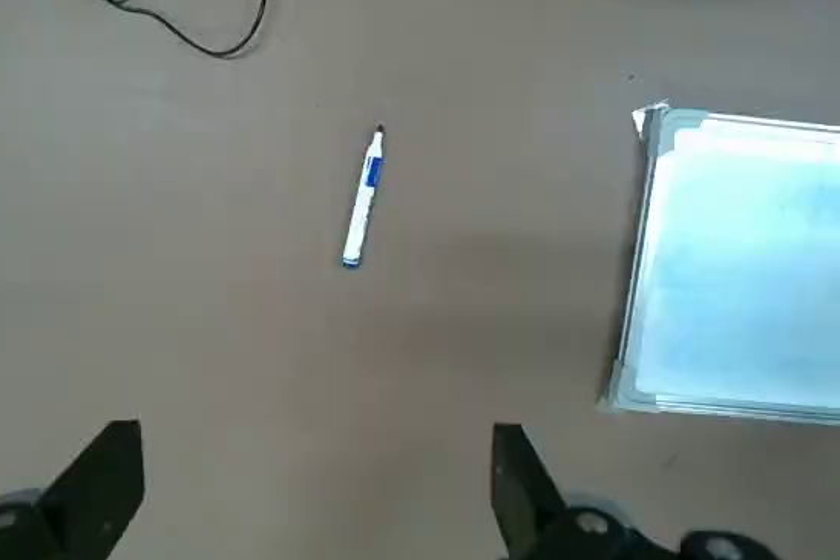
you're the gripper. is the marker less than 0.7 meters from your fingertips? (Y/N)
Y

